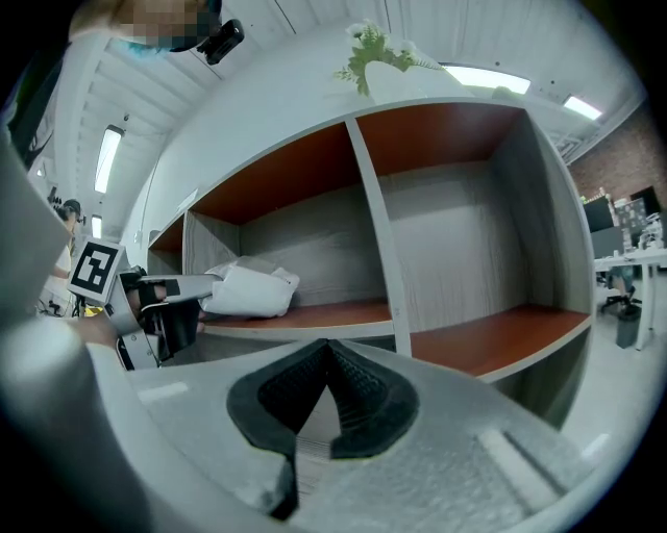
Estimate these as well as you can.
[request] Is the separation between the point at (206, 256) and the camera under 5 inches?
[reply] No.
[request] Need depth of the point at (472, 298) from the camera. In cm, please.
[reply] The camera is 19.0 centimeters from the point at (472, 298).
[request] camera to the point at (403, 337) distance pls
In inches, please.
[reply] Roughly 4.2 inches from the viewpoint.
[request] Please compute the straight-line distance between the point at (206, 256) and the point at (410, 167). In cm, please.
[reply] It's about 38.4 centimeters.
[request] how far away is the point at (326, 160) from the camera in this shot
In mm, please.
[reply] It's about 189 millimeters away.
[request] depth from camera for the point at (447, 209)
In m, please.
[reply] 0.207 meters from the camera.
